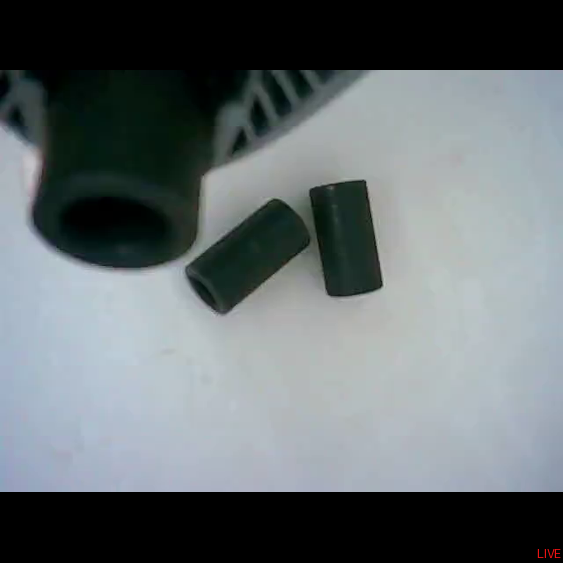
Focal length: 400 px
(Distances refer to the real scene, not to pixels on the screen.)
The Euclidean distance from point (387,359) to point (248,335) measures 9.4 centimetres.
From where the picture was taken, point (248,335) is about 27.7 centimetres away.
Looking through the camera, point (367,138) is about 25.6 centimetres away.
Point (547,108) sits 22.5 centimetres from the camera.
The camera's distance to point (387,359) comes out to 24.7 centimetres.
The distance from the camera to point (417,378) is 24.1 centimetres.
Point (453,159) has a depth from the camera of 24.0 centimetres.
